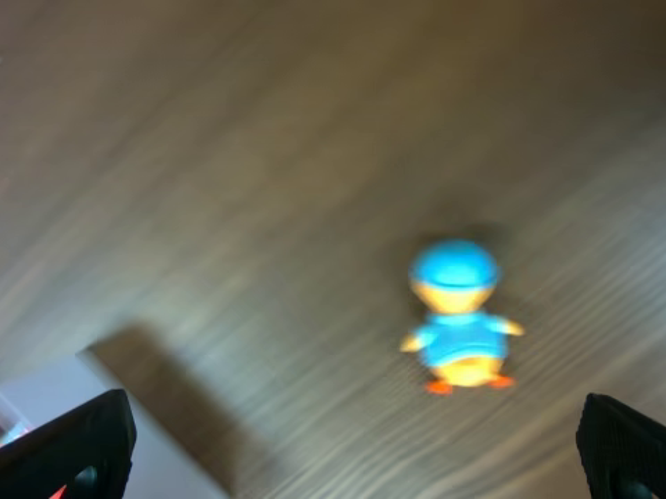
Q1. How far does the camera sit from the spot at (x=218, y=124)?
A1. 370 mm

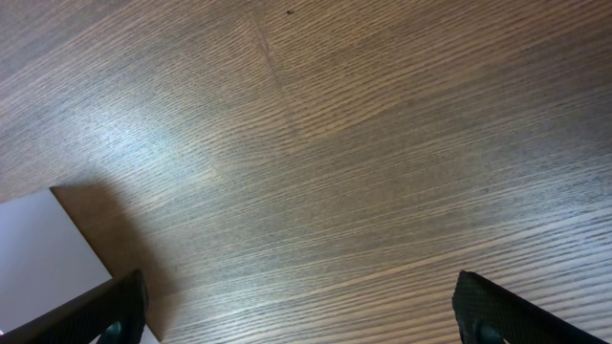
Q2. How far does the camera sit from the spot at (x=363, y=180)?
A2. 237 mm

